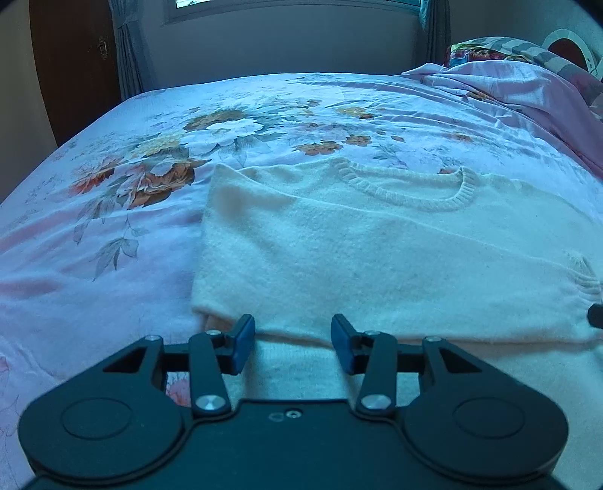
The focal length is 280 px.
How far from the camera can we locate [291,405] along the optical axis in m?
0.06

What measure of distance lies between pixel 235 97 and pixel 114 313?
65.3 cm

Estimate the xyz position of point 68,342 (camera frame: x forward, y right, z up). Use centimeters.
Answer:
(15.7, -17.6, -6.8)

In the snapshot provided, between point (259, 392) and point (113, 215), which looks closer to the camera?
point (259, 392)

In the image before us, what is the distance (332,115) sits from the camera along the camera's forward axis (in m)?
0.46

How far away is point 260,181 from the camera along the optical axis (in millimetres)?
278

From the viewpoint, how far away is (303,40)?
132.3cm

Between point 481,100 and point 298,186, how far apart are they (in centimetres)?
72.0

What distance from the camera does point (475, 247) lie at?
0.20 metres

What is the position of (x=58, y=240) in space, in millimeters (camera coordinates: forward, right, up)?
(247, -283, 18)

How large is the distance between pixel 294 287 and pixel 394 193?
14.9 centimetres

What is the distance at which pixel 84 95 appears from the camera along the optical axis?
137.3 cm

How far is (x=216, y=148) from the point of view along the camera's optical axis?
0.36 m

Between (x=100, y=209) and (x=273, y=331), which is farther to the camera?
(x=100, y=209)

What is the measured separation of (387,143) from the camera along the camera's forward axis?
36.1cm

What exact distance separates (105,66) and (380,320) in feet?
7.17

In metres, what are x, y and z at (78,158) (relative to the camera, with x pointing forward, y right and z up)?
(0.439, -0.460, 0.207)

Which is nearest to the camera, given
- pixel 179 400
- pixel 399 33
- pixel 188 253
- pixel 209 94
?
pixel 179 400

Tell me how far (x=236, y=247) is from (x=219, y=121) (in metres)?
0.37

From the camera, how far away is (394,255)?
0.20 meters

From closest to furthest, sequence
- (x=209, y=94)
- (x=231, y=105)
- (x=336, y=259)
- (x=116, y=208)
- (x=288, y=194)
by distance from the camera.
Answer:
(x=336, y=259)
(x=288, y=194)
(x=116, y=208)
(x=231, y=105)
(x=209, y=94)

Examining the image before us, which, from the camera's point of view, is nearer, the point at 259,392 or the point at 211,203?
the point at 259,392

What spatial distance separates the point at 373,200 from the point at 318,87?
1.865 ft
